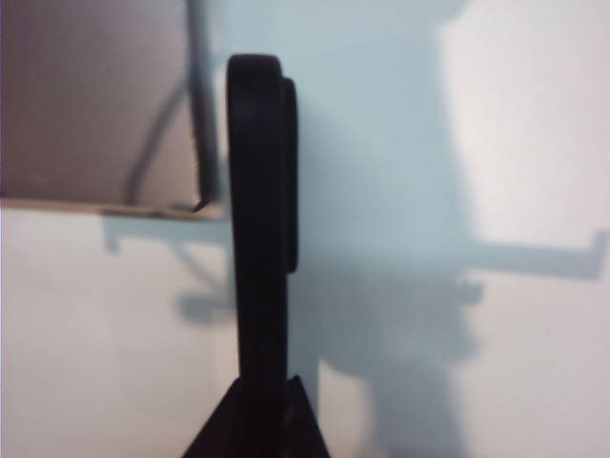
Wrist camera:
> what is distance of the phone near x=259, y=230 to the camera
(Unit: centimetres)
7.7
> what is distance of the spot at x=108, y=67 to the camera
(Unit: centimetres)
13.7
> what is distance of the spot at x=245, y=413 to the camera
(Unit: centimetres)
8.7
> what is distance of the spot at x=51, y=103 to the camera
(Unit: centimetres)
14.5
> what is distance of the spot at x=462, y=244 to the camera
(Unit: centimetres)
15.6
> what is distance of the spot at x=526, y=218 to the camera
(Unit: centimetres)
15.0
